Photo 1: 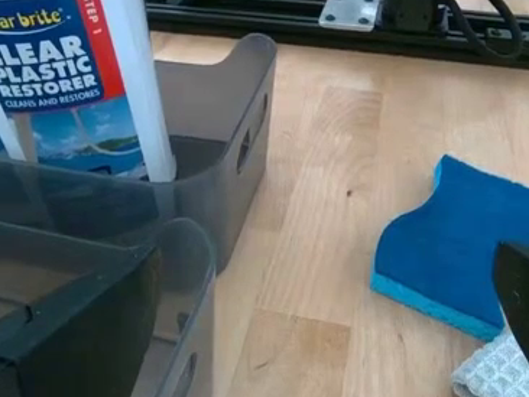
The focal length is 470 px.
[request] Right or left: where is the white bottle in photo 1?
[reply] left
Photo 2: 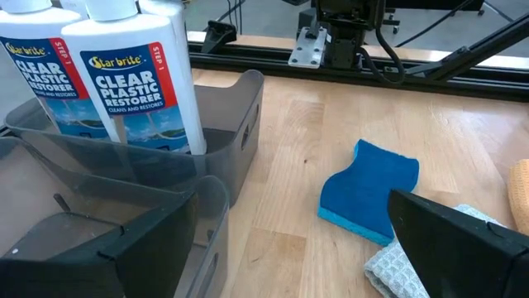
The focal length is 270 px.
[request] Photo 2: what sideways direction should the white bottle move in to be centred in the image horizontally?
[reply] right
